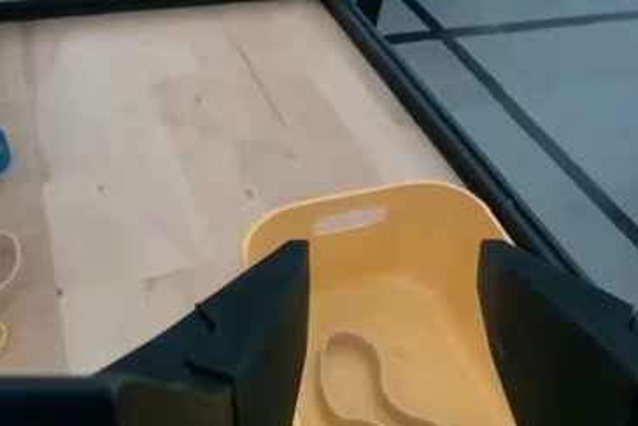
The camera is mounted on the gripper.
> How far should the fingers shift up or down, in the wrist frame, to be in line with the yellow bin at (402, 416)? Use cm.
17.6 cm down
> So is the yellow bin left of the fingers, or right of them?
right
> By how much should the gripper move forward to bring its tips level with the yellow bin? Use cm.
14.1 cm
